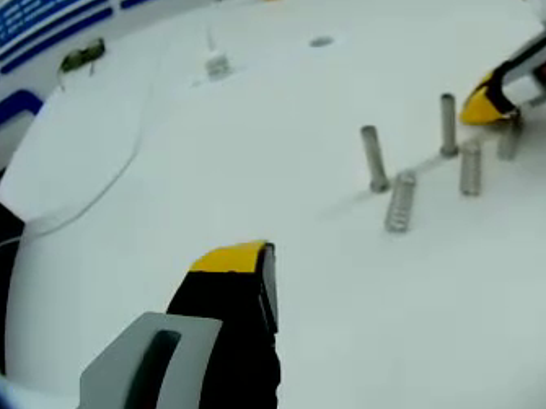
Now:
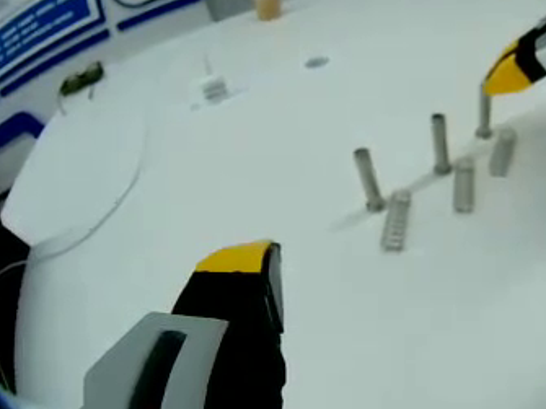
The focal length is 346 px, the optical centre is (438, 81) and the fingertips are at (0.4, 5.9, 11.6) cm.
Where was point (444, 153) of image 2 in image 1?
[451, 135]
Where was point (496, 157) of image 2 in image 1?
[504, 141]
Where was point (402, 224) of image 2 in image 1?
[407, 205]
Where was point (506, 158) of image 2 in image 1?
[513, 143]
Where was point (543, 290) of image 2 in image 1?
out of view
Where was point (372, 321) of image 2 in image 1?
[373, 306]
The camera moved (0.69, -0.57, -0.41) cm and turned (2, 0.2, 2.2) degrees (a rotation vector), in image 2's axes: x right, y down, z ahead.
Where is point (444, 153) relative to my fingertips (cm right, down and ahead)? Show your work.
Match in image 1: (451, 135)
Lens distortion: small
Without the rotation = (451, 135) rotated by (-2, -0.2, -2.2) degrees = (452, 147)
Disparity in x = 452 - 444 = 8 px, too small to triangulate
Depth ~ 28.9 cm
Right of the camera = (x - centre x) * depth / focal length = (444 - 438) * 28.9 / 346 = 0.5 cm
Down from the camera = (y - centre y) * depth / focal length = (153 - 81) * 28.9 / 346 = 6.0 cm
Offset = (right, down, depth) - fingertips = (0.5, 6.0, 28.9) - (0.4, 5.9, 11.6) = (0.1, 0.1, 17.3) cm
Between the fingers? no
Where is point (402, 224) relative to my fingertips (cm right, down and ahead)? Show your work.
Match in image 1: (407, 205)
Lens distortion: small
Without the rotation = (407, 205) rotated by (-2, -0.2, -2.2) degrees = (410, 220)
Disparity in x = 410 - 402 = 8 px, too small to triangulate
Depth ~ 24.8 cm
Right of the camera ~ -2.8 cm
Down from the camera ~ 10.9 cm
Offset = (right, down, depth) - fingertips = (-2.8, 10.9, 24.8) - (0.4, 5.9, 11.6) = (-3.2, 5.0, 13.2) cm
Between the fingers? no
